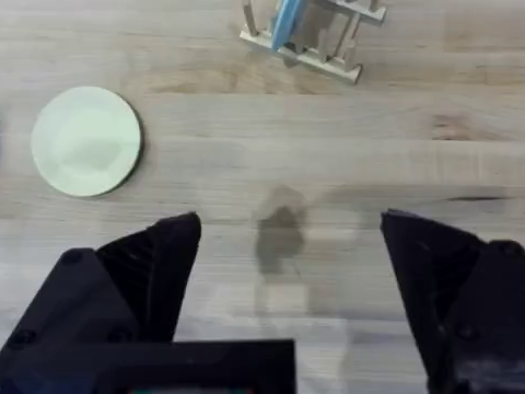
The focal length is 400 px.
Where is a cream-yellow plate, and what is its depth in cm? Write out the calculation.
Location: (88, 137)
Edge pixels: (47, 181), (125, 102)
Size in the image = √((125 - 47)² + (181 - 102)²) = 111 px
True size ≈ 11.4 cm
Depth = focal length × true size / size in the image = 400 × 11.4 / 111 = 41.1 cm
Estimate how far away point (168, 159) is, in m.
0.416
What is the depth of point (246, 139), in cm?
41.3
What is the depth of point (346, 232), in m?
0.402
